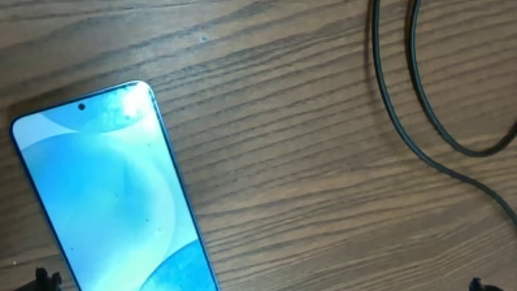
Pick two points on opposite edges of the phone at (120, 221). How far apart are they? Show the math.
Actual span ≈ 7.3 cm
Opposite edges: (58, 244), (186, 198)
Apparent span = √((186 - 58)² + (244 - 198)²) = 136 px
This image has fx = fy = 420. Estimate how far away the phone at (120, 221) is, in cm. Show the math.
Depth = focal length · actual span / apparent span = 420 · 7.3 / 136 = 22.5 cm
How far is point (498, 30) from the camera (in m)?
0.332
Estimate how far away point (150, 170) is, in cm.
24.1
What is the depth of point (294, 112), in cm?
27.7
